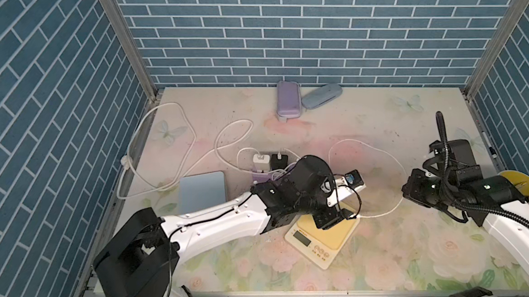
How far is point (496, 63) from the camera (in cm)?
112.9
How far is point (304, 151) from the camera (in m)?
1.094
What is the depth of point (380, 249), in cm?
87.0
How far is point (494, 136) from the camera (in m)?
1.146
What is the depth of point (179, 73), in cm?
121.3
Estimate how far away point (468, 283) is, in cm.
82.4
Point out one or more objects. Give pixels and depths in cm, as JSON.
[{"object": "black charger adapter", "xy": [277, 164], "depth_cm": 95.0}, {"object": "white charger adapter", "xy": [262, 162], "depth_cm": 94.0}, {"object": "purple case", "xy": [289, 100], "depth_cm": 117.6}, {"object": "grey blue case", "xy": [326, 93], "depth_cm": 119.8}, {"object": "power strip white cord", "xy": [186, 167], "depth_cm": 101.7}]
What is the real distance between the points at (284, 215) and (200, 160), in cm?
51.5
